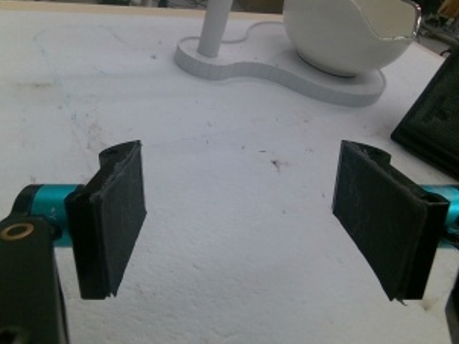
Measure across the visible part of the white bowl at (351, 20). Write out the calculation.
Actual size ≈ 13.2 cm
Opposite edges: (286, 27), (417, 27)
Size in the image = 417 − 286 = 131 px
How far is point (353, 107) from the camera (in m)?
0.34
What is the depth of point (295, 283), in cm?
16.9
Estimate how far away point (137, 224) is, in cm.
9.8
